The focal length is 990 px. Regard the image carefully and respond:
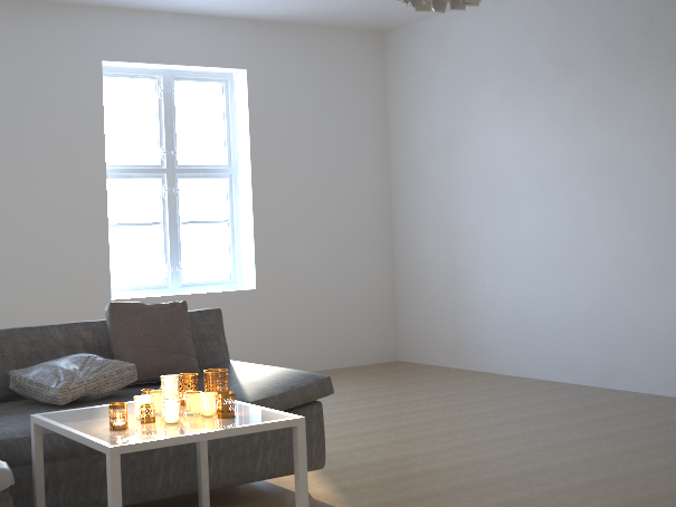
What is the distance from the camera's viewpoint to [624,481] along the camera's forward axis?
4304mm

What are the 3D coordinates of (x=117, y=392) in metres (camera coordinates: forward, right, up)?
(4.26, -0.96, -0.60)

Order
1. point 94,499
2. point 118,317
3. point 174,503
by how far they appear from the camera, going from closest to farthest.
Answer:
point 94,499 < point 174,503 < point 118,317

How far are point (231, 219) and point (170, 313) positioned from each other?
10.7 feet

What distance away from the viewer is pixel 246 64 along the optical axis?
763 cm

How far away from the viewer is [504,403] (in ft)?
20.5

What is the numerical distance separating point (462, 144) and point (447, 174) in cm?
28

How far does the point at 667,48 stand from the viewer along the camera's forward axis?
6.22 m

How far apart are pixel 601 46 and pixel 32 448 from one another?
15.5 feet

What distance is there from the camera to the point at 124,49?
23.1 ft

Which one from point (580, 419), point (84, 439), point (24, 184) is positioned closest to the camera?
point (84, 439)

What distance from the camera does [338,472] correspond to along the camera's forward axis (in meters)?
4.57

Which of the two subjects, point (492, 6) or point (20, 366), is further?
point (492, 6)

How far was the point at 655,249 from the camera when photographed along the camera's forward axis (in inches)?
251

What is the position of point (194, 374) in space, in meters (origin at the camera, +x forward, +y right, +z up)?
(3.56, -0.52, -0.44)

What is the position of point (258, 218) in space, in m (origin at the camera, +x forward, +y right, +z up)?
(7.68, -0.62, 0.27)

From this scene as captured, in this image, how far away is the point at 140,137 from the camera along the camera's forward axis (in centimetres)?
737

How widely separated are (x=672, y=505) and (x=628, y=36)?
348 cm

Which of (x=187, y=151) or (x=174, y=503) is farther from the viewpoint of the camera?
(x=187, y=151)

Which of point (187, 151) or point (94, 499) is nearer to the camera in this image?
point (94, 499)

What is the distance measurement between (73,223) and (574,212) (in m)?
3.45

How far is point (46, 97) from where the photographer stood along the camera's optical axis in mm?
6686

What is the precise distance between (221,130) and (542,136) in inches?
96.8
